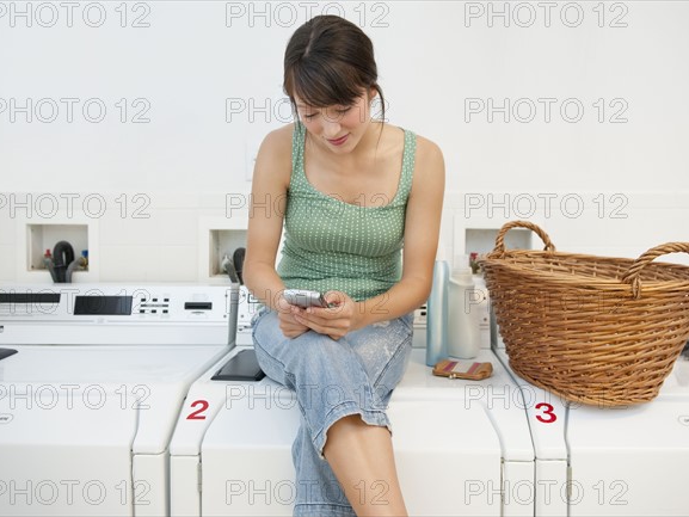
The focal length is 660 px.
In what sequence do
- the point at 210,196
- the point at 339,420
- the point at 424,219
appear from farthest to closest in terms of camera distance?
the point at 210,196, the point at 424,219, the point at 339,420

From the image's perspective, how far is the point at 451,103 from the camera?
6.73ft

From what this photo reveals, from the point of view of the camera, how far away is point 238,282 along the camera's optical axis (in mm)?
1939

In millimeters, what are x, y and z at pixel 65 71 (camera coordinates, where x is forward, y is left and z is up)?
(2097, 888, 596)

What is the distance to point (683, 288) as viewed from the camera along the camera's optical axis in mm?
1262

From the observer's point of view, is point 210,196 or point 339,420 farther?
point 210,196

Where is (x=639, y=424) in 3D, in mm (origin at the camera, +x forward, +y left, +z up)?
(1340, -597, -336)

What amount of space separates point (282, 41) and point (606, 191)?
1096 mm

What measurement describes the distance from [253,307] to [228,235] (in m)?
0.37

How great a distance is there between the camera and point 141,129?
209 cm

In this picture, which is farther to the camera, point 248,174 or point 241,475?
point 248,174

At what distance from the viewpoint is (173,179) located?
209cm

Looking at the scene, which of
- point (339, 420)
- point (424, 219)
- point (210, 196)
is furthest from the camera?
point (210, 196)

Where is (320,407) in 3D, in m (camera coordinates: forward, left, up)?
(1.21, 0.04, -0.27)

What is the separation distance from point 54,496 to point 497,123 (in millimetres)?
1561

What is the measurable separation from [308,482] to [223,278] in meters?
0.94

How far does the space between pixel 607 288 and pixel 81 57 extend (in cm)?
172

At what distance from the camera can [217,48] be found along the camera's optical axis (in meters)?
2.07

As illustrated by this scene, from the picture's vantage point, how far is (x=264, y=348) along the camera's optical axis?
1.42 meters

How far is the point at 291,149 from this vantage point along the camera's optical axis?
1.52 meters

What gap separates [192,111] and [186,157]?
0.47 feet

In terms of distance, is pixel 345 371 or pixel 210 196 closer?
pixel 345 371

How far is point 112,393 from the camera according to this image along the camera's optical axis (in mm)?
1389
